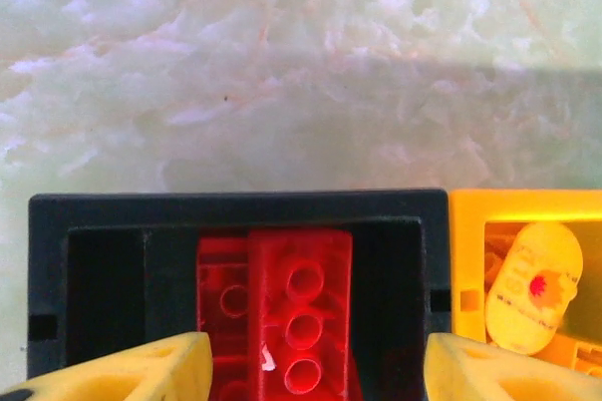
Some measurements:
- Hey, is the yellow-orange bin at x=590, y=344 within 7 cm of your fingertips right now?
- No
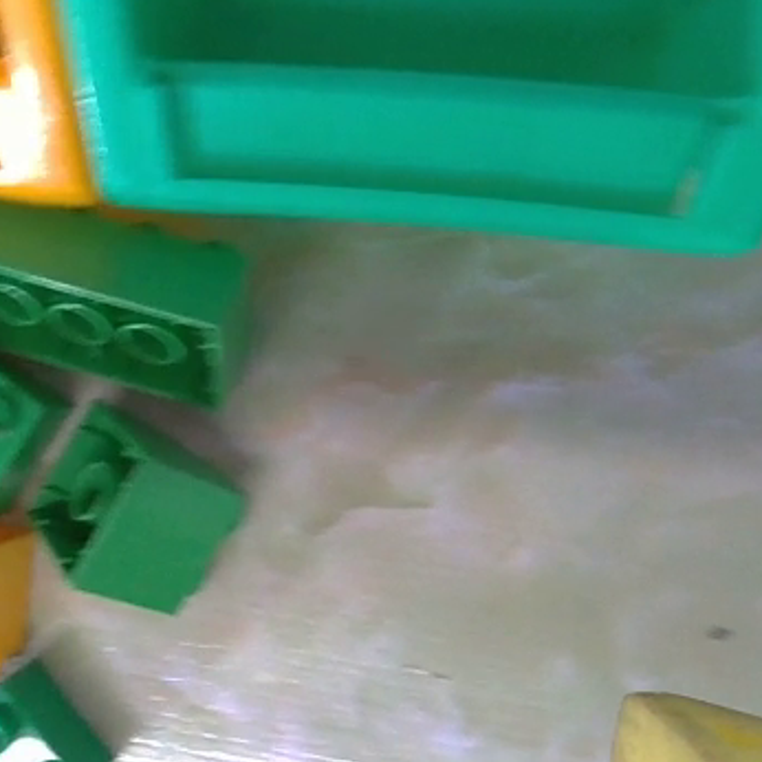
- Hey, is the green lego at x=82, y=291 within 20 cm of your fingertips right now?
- Yes
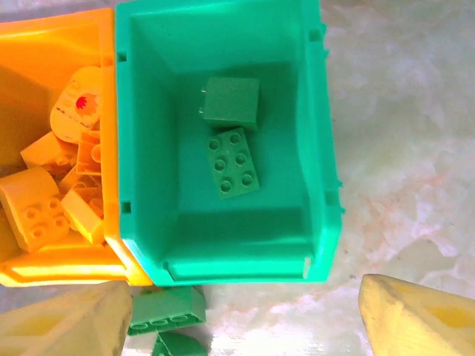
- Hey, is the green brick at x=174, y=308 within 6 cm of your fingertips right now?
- No
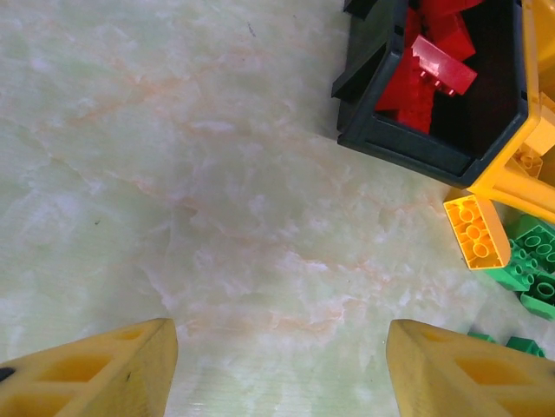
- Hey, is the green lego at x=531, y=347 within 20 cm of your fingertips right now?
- No
